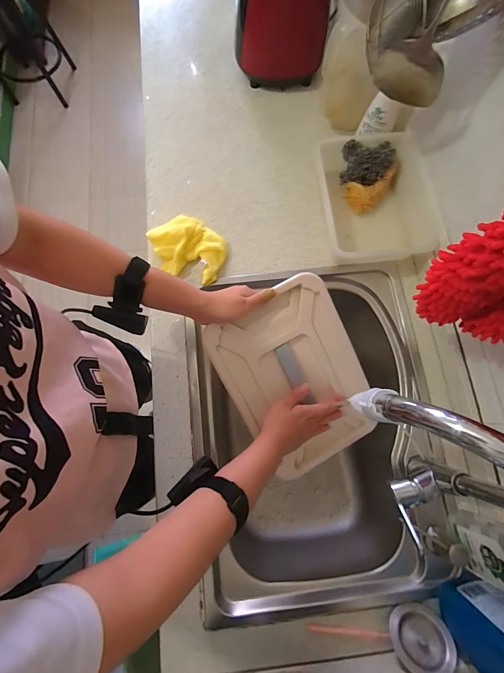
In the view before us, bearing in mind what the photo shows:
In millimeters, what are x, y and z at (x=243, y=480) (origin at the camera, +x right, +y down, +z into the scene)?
(-11, 184, 402)

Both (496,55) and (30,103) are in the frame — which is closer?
(496,55)

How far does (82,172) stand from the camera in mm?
1725

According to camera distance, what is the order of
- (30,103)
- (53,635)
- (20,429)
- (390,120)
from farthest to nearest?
(30,103), (390,120), (20,429), (53,635)

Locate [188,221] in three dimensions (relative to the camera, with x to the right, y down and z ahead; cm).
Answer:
(-12.4, -22.5, 61.5)

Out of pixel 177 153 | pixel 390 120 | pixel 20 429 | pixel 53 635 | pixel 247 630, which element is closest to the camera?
pixel 53 635

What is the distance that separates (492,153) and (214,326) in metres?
0.497

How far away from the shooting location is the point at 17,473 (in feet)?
0.713

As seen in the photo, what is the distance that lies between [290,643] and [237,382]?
402 mm

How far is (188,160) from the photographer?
69.2 cm

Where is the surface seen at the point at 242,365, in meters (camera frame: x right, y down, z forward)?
(-0.015, 0.046, 0.496)

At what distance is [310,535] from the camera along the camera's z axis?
650 mm

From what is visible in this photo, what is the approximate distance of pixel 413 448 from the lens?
548 millimetres

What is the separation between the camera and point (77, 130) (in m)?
1.703

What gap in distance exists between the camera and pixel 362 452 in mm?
707

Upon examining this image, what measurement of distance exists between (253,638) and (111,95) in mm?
2266

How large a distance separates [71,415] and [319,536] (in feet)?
1.883

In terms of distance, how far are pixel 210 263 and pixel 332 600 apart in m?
0.604

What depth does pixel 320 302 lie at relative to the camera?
20.06 inches

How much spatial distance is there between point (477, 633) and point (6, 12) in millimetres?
2532

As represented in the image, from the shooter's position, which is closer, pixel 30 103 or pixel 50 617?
pixel 50 617

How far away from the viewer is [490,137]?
0.464m

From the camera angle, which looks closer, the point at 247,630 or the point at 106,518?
the point at 106,518
